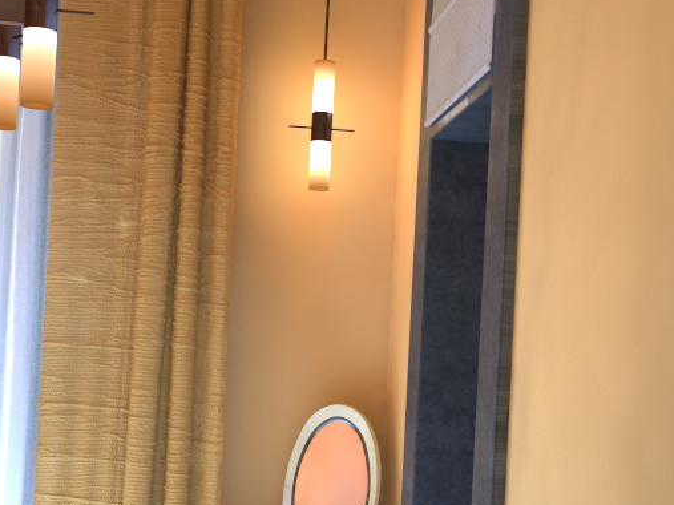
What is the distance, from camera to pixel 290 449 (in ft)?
16.5

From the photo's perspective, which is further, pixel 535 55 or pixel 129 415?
pixel 129 415

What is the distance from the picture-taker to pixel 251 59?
5.15 meters

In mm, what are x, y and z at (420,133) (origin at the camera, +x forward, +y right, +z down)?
(4576, 320, -452)

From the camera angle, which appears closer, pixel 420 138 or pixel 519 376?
pixel 519 376

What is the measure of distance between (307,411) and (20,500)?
1250 millimetres

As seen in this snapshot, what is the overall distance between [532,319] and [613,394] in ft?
2.07

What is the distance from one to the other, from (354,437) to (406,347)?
17.2 inches

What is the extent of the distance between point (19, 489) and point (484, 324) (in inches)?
89.2

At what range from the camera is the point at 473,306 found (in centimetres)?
435

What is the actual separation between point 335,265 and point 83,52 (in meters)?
1.37

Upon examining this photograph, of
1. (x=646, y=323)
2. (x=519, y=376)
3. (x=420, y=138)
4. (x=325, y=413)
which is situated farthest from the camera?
(x=325, y=413)

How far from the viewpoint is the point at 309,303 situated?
509 centimetres

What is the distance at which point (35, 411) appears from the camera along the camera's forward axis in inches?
190

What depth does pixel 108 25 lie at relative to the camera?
4.92m

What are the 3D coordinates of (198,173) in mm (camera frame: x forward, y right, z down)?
(4859, -566, -320)

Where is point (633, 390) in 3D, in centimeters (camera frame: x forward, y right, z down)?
(238, 60, 28)

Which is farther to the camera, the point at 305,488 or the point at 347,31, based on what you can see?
the point at 347,31

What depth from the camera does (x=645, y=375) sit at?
2.32 m

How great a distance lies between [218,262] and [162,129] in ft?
1.91

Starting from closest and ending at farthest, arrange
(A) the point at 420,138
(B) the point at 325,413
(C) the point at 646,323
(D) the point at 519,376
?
(C) the point at 646,323 < (D) the point at 519,376 < (A) the point at 420,138 < (B) the point at 325,413

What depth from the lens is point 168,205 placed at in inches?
190

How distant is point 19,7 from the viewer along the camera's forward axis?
3.14 meters
